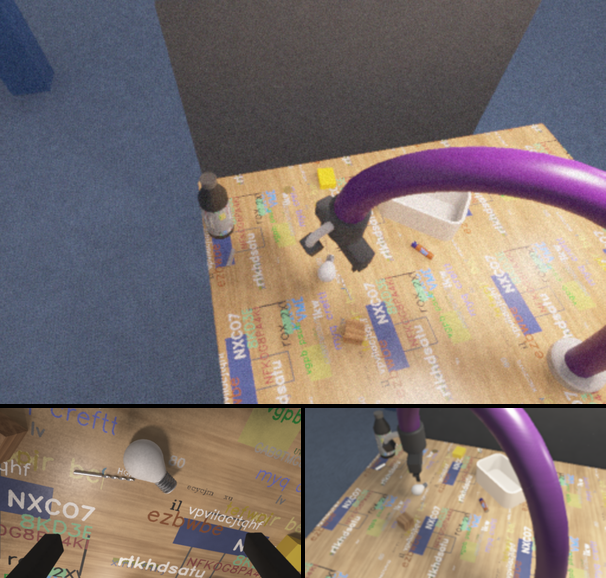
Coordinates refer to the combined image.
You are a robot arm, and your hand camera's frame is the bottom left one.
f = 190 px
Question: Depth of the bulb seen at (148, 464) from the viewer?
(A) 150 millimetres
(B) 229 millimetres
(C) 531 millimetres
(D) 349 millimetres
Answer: (A) 150 millimetres

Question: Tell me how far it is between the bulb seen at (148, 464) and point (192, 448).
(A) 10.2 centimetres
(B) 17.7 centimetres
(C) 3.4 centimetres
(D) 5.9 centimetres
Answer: (D) 5.9 centimetres

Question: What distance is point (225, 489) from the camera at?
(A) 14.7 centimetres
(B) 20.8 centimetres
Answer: (B) 20.8 centimetres

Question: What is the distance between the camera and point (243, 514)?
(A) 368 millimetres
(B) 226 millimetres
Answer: (B) 226 millimetres

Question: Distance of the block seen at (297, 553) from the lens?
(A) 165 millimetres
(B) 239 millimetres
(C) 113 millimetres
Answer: (B) 239 millimetres

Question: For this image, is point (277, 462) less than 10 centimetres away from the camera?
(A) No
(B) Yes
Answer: (A) No

